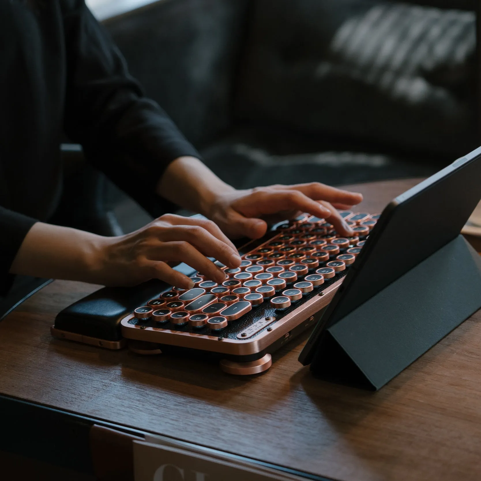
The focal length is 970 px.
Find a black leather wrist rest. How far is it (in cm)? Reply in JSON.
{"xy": [113, 307], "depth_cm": 110.2}
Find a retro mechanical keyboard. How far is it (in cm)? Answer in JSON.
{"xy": [253, 295], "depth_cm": 104.7}
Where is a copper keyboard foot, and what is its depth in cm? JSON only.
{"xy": [246, 366], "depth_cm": 99.3}
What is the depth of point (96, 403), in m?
0.980
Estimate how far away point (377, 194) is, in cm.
155.5
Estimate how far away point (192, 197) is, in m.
1.452
